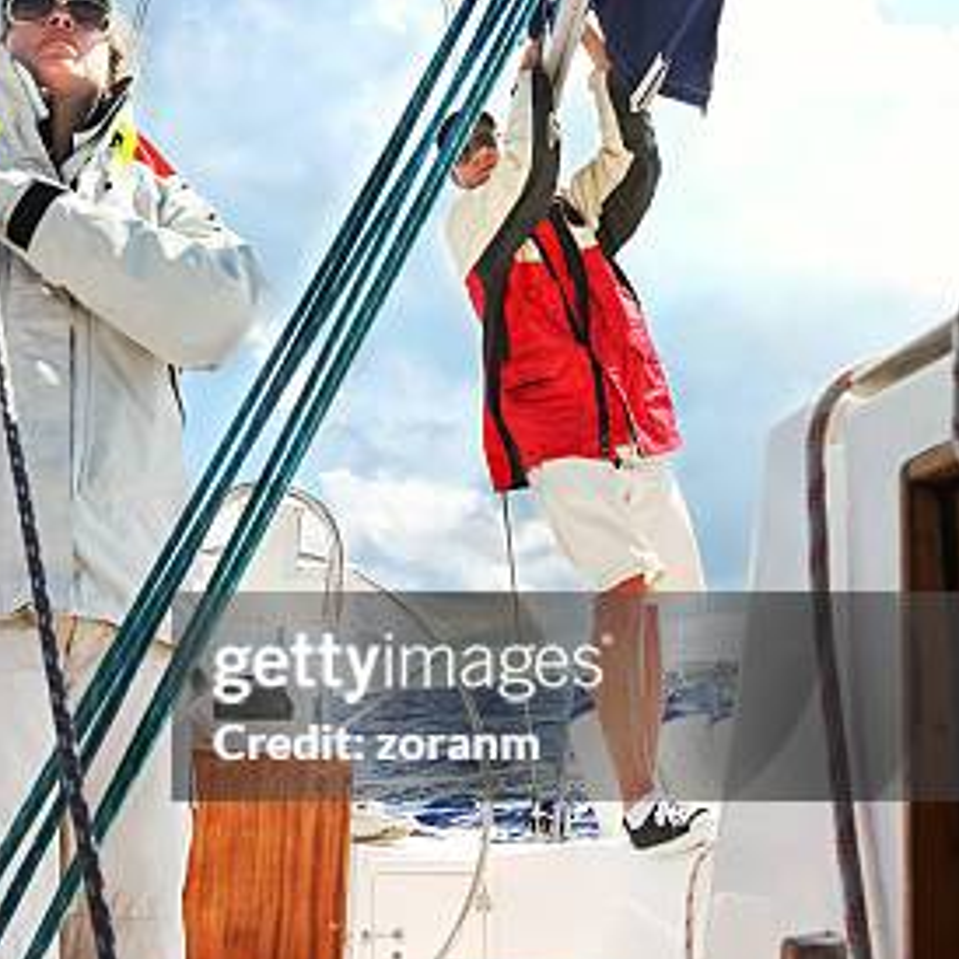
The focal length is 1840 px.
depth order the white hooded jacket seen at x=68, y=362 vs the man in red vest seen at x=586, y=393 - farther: The man in red vest
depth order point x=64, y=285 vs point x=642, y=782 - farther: Point x=642, y=782
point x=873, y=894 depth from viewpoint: 1.48 m
